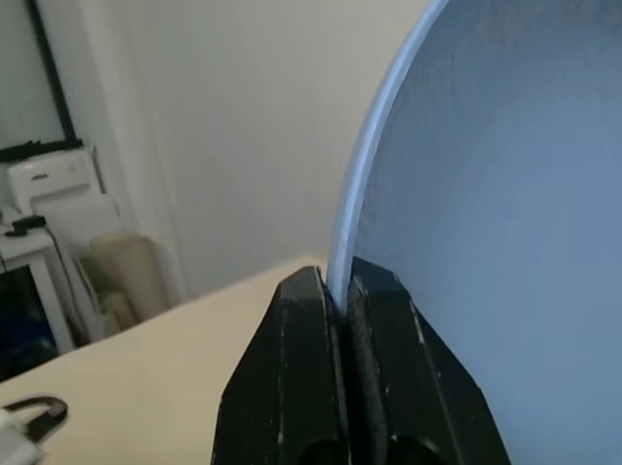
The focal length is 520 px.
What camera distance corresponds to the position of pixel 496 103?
0.124 meters

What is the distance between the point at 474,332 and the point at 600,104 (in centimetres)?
7.2

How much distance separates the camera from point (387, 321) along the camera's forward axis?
7.3cm

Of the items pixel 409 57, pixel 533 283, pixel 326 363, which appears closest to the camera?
pixel 326 363

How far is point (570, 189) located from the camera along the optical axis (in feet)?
0.447

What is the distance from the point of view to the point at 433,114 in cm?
11.3

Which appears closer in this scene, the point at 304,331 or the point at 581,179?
the point at 304,331

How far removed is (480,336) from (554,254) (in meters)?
0.032

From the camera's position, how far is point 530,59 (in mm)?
127

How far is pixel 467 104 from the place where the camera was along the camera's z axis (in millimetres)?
119

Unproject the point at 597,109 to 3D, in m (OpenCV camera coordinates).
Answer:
(0.075, -0.032, 0.140)

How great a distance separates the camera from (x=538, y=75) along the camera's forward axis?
5.10 inches

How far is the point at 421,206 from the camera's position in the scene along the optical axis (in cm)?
11.3

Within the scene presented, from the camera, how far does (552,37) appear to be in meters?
0.129

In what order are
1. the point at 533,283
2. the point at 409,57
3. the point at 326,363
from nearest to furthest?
the point at 326,363
the point at 409,57
the point at 533,283

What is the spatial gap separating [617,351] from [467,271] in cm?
6.0

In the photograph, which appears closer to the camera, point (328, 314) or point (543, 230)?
point (328, 314)

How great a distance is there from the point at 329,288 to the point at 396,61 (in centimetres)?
4.0

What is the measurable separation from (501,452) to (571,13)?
0.369ft

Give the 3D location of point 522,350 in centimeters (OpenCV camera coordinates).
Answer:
(5.2, 2.9, 12.9)

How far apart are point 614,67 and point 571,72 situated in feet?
0.052

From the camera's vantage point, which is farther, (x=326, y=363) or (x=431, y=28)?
(x=431, y=28)

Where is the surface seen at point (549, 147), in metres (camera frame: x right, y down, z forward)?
(0.059, -0.021, 0.133)
